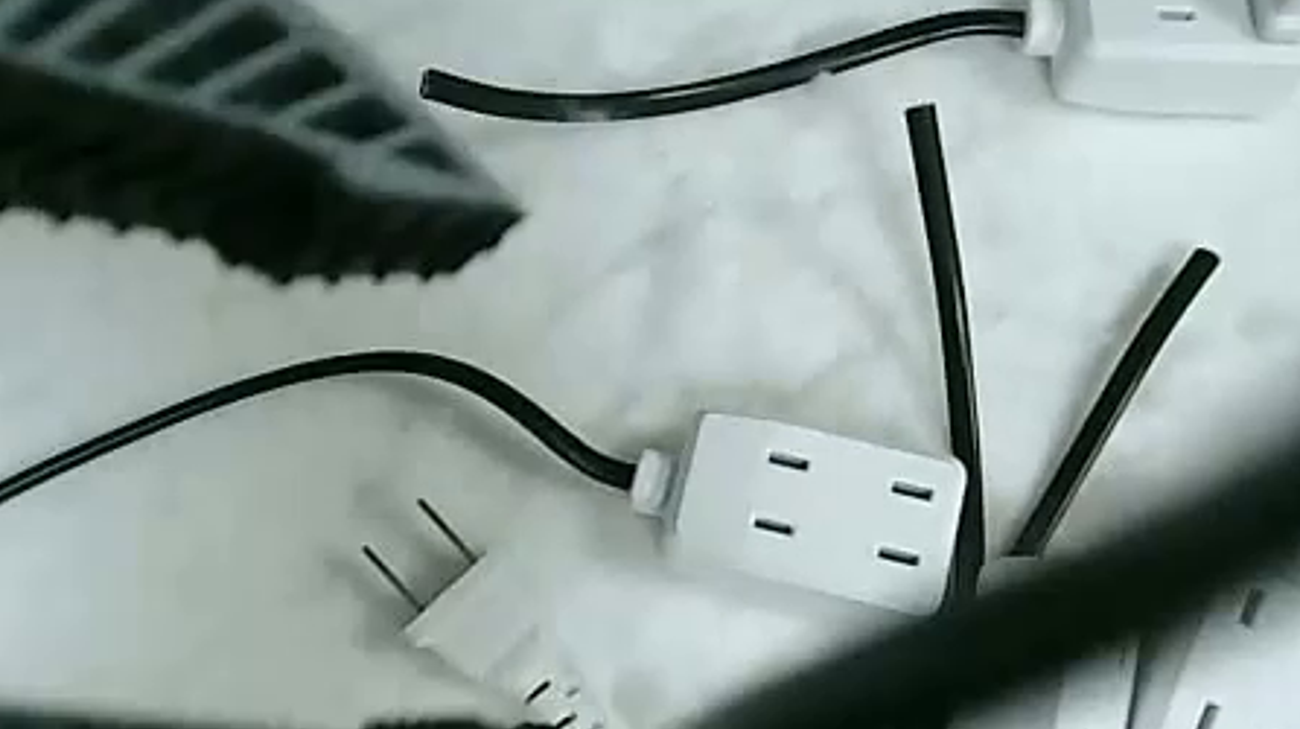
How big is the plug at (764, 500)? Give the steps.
Actual size: about 5.8 cm
Endpoints: (639, 473), (955, 542)
Size in pixels = sqrt((955 - 639)^2 + (542 - 473)^2) = 323 px
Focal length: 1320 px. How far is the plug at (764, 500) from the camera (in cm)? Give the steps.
Depth = focal length * actual size / size in pixels = 1320 * 5.8 / 323 = 23.7 cm
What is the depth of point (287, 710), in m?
0.234
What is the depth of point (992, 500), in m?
0.250
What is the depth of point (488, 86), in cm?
26.0
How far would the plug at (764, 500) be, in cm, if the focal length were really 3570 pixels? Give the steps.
Depth = focal length * actual size / size in pixels = 3570 * 5.8 / 323 = 64.1 cm
